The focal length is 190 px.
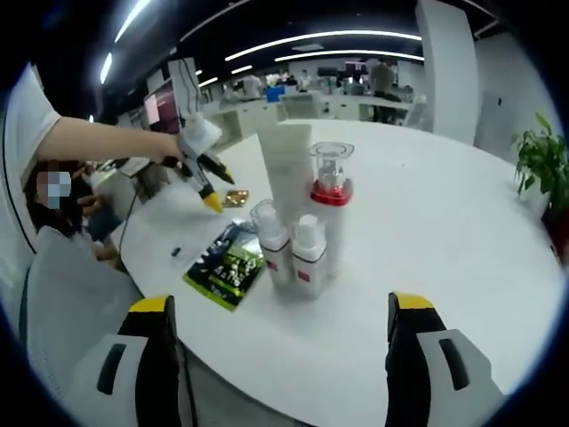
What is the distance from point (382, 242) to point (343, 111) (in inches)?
88.69

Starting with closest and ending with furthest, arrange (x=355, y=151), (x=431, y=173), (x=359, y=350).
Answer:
(x=359, y=350)
(x=431, y=173)
(x=355, y=151)

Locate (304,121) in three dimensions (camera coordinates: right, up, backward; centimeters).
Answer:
(14.1, 56.3, -103.9)

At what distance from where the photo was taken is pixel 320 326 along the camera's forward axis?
0.19 metres

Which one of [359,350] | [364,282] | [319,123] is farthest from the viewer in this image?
[319,123]

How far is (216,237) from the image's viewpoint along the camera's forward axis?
0.34m

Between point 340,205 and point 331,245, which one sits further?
point 331,245

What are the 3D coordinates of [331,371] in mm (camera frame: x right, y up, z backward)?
(53, -166, -143)

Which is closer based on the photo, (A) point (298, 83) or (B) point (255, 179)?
(B) point (255, 179)

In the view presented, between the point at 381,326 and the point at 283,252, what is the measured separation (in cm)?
15.1

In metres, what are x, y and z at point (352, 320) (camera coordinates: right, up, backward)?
(0.084, -0.126, -0.186)

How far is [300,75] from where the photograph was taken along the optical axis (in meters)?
3.88

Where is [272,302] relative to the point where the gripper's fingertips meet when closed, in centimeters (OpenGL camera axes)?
(-2.3, -5.9, -9.7)

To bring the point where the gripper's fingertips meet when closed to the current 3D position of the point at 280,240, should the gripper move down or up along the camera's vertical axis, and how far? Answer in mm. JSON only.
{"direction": "up", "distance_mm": 30}

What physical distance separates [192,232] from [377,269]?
0.35 m

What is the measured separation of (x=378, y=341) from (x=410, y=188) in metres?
0.35

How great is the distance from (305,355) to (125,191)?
2.03 metres

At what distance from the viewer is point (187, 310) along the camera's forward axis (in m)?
0.23

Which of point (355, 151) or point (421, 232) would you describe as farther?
point (355, 151)

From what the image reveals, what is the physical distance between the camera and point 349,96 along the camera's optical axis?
250.7 centimetres

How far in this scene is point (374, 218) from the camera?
1.032ft

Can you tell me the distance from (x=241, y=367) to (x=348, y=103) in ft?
8.13

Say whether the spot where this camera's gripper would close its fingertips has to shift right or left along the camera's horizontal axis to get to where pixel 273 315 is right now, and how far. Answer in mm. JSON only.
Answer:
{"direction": "left", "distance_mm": 21}

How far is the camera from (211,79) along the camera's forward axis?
375.2cm

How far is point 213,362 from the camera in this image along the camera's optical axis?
163 mm

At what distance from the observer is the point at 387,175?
0.42m

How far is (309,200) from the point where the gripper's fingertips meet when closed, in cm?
9.1
